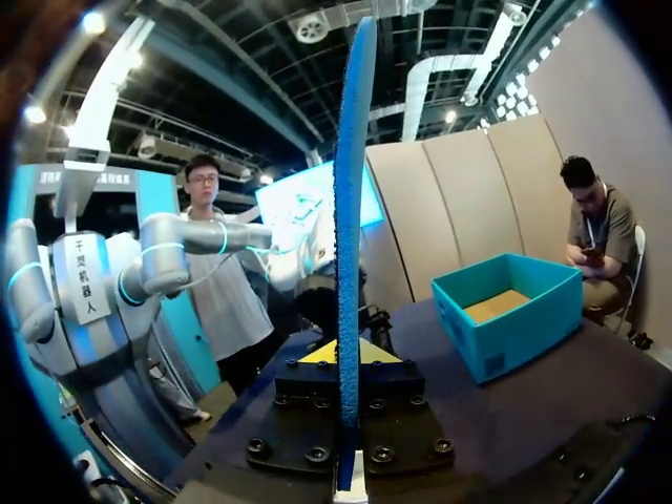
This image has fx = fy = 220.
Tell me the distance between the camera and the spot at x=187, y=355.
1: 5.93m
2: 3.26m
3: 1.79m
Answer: 3
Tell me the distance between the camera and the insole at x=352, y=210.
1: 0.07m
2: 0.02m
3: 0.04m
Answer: 1
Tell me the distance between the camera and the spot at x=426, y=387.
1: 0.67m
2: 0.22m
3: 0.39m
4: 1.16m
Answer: 3
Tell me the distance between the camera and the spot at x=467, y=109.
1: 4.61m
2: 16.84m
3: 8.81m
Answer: 1
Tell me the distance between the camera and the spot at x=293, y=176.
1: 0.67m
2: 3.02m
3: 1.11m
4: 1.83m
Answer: 4
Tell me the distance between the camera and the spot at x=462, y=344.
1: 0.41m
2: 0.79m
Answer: 1
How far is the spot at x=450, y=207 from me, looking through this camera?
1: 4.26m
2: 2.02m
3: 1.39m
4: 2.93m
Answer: 2
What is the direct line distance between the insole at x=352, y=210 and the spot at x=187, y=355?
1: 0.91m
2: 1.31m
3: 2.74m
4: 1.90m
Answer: 3
